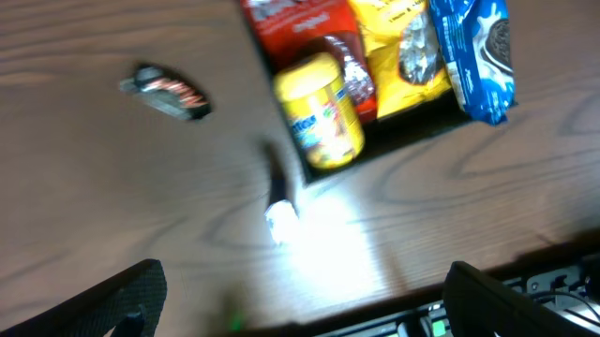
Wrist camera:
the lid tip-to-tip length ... 6 cm.
